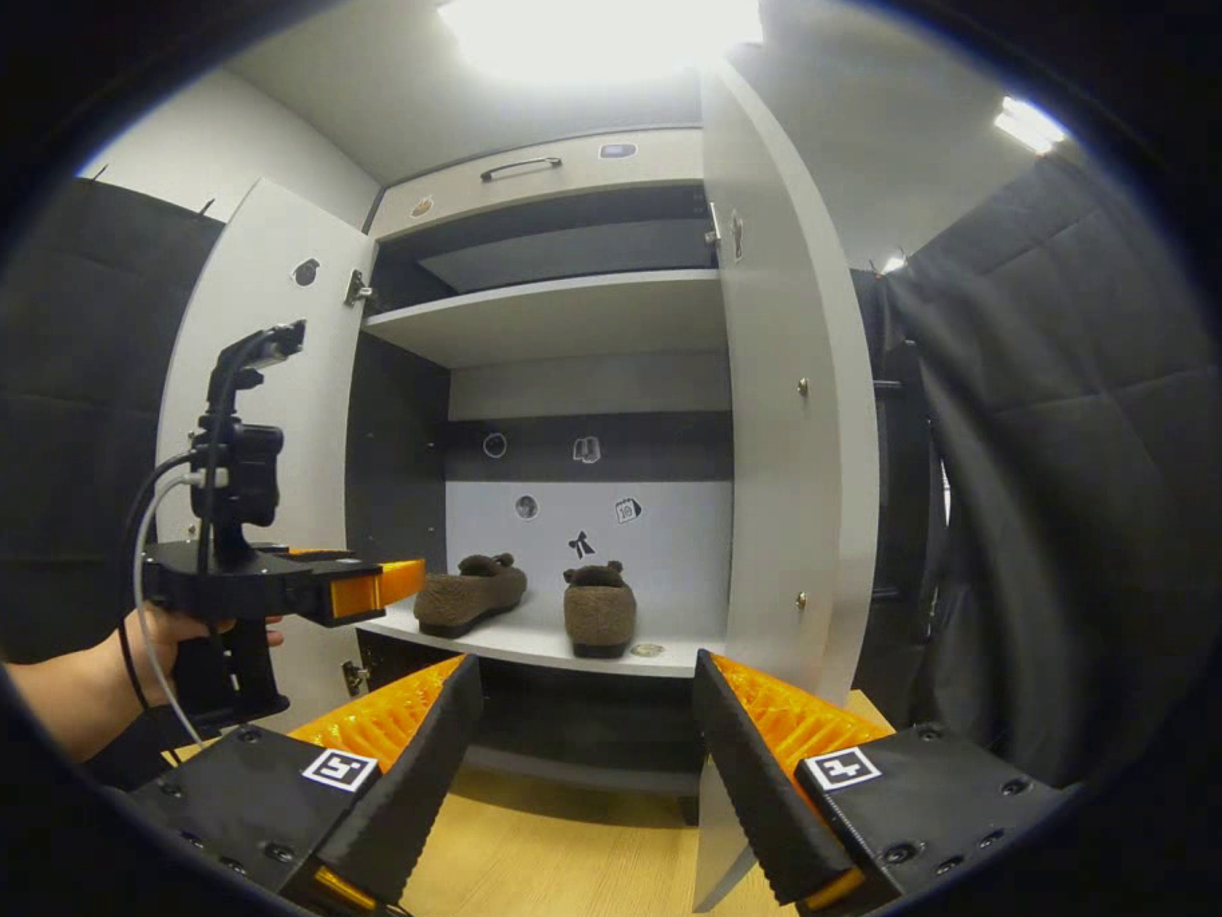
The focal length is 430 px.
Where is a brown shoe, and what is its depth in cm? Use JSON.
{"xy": [601, 596], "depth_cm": 42.4}
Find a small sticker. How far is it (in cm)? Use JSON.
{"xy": [845, 766], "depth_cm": 5.9}
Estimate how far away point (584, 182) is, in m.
0.426
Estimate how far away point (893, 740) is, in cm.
6.3
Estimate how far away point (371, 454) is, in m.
0.566
